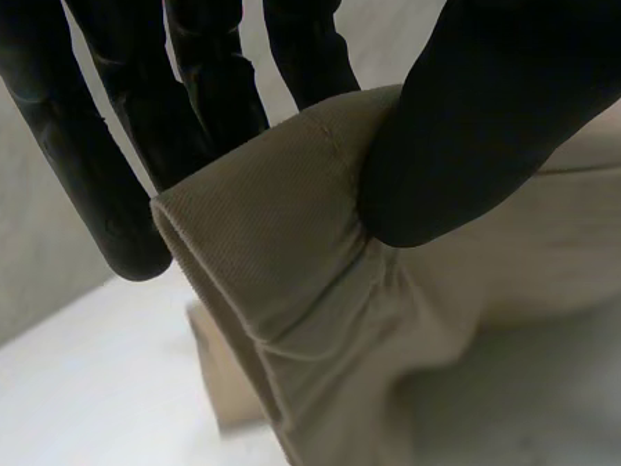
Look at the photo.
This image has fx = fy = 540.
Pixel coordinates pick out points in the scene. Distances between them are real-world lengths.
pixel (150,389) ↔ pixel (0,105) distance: 462 millimetres
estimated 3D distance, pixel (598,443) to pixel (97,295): 684 millimetres
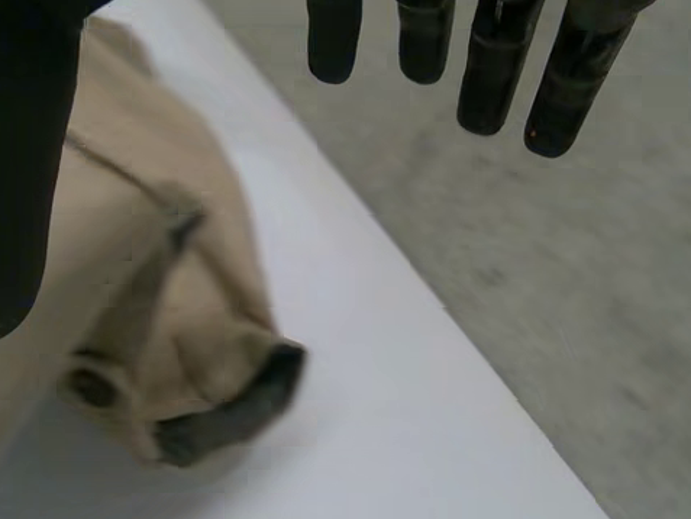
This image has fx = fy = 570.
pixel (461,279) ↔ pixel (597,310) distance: 160 millimetres
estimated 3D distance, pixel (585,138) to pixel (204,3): 589 millimetres
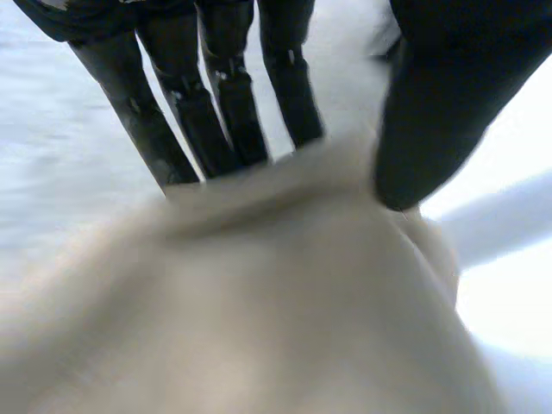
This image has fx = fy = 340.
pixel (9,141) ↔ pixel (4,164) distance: 55 millimetres
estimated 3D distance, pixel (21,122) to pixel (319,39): 862 millimetres
